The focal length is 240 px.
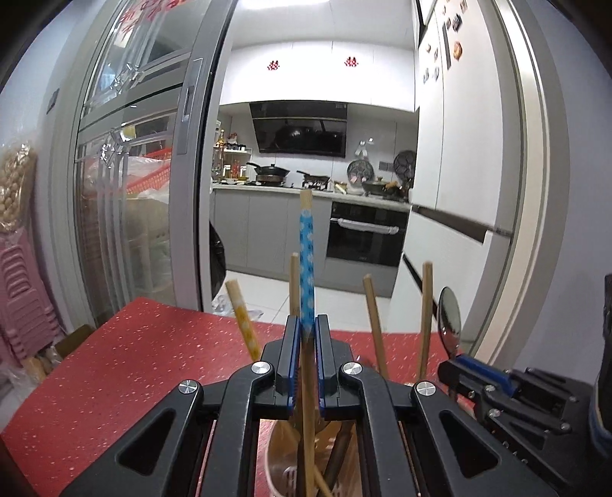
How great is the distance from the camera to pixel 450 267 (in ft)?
2.013

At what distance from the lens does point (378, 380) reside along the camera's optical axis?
72 millimetres

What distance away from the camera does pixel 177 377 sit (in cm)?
28.9

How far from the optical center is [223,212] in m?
1.986

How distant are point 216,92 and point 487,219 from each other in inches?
25.95

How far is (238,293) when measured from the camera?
0.467 ft

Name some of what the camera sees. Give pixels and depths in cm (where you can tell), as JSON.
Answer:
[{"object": "beige utensil holder", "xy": [277, 459], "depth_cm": 11.0}, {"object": "glass sliding door", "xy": [145, 191]}]

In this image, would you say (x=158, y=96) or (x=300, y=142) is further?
(x=300, y=142)

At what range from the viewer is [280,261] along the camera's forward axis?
2.005 metres

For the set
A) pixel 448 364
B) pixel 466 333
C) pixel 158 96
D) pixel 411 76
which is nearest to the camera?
pixel 448 364

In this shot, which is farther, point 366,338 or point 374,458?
point 366,338

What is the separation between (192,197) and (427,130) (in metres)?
1.067

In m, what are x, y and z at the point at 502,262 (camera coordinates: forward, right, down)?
(0.399, 0.435, 0.003)

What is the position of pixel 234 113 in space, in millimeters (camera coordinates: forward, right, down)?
(2078, -798, -1578)

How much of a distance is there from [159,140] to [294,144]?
193.6 cm

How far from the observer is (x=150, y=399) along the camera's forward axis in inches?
9.22

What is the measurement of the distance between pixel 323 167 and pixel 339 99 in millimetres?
721

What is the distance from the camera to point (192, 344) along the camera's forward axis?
371mm
